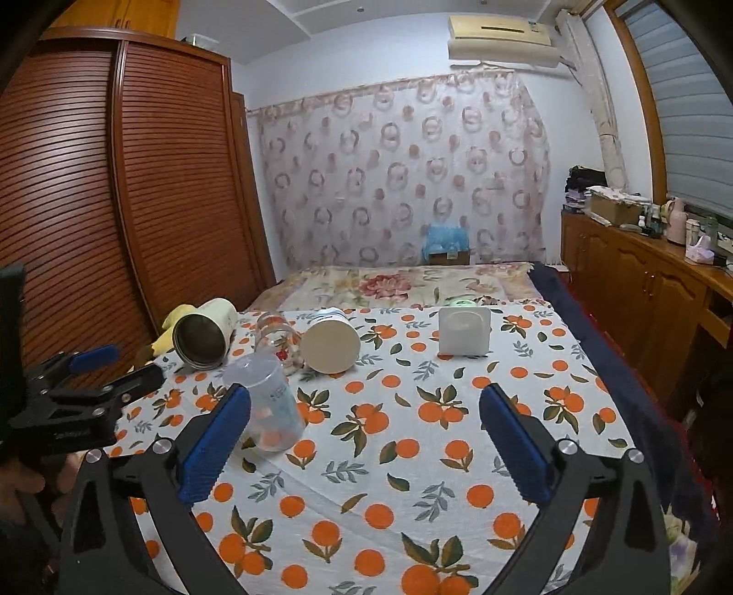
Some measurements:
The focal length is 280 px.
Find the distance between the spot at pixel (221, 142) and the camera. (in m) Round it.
Roughly 1.10 m from the viewpoint.
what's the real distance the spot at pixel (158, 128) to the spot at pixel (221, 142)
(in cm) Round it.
Close to 42 cm.
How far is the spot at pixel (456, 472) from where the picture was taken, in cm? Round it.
19 cm or so.
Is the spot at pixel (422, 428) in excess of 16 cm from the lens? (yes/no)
Yes
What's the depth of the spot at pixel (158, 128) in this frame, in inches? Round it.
Around 28 in.
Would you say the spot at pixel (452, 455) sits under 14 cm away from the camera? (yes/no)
No
